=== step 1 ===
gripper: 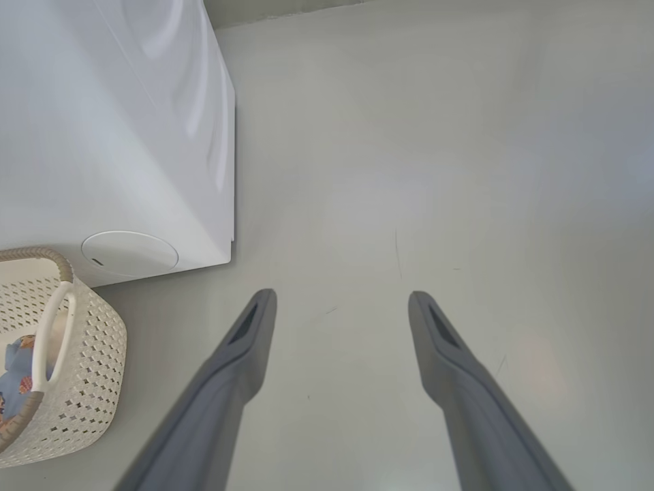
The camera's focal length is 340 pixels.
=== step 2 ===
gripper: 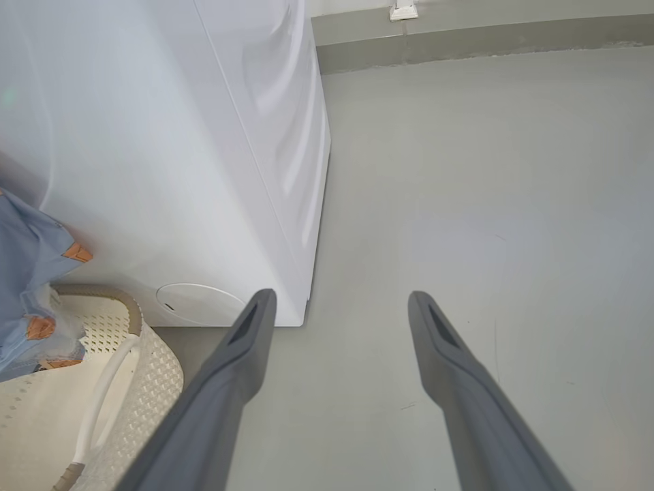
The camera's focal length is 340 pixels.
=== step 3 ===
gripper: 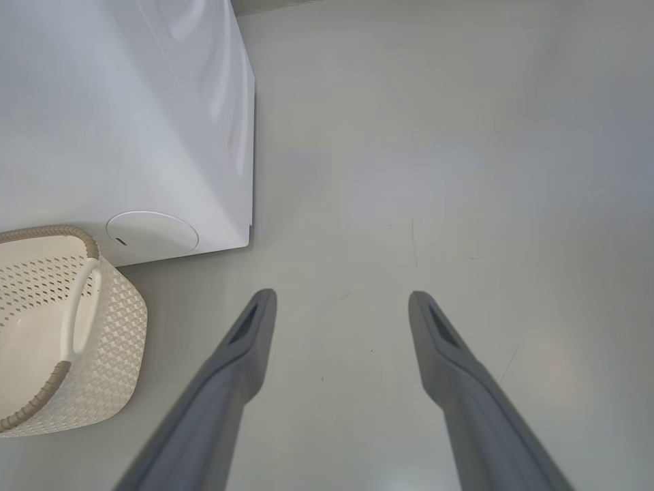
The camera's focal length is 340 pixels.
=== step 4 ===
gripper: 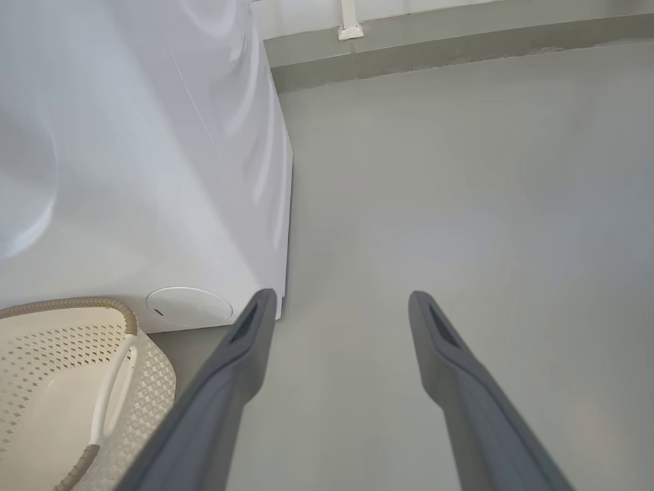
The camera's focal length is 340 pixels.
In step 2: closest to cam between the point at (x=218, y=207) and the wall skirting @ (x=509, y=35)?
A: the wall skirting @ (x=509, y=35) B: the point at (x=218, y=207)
B
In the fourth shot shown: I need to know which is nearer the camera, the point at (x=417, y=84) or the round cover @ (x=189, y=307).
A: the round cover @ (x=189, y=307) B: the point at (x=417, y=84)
A
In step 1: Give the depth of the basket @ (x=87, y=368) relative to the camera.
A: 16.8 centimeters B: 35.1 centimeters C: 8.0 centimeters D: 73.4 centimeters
B
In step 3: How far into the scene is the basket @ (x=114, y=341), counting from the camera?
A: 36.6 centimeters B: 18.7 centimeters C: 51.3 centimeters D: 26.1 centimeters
A
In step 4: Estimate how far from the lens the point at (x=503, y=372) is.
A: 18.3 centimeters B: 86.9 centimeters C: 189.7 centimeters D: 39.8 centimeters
D
